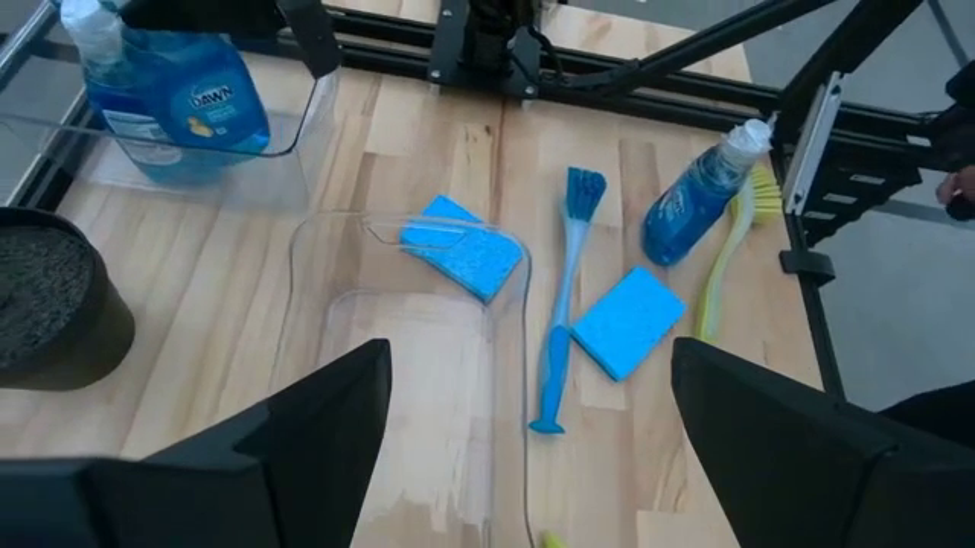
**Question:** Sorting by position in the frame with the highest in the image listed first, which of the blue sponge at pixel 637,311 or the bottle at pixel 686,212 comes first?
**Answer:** the bottle

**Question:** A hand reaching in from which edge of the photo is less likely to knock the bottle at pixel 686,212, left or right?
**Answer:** left

